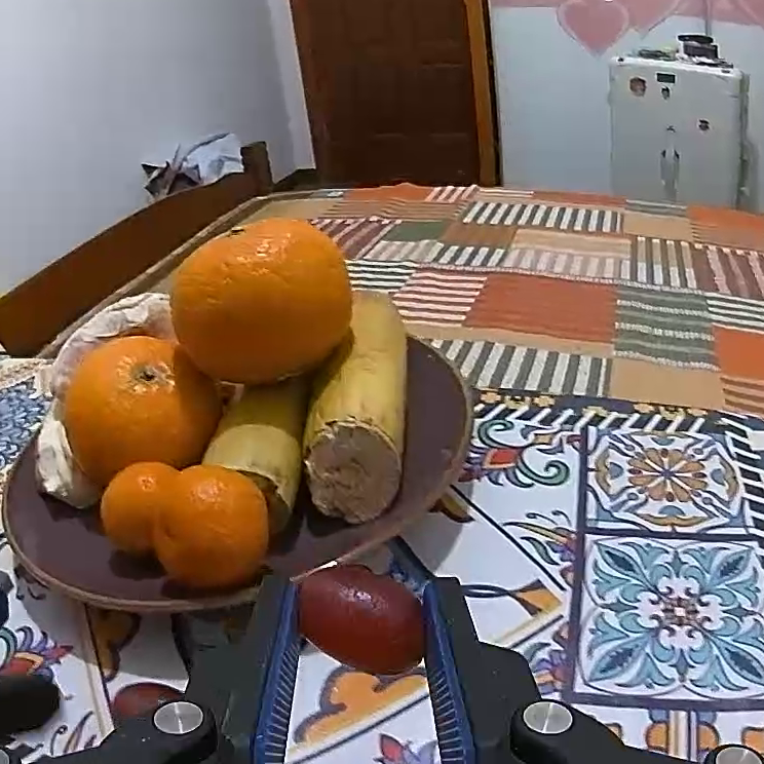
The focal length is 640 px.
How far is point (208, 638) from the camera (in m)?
0.195
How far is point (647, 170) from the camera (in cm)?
144.8
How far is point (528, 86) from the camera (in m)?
1.736
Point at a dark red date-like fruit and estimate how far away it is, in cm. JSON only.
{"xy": [363, 619], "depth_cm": 11.2}
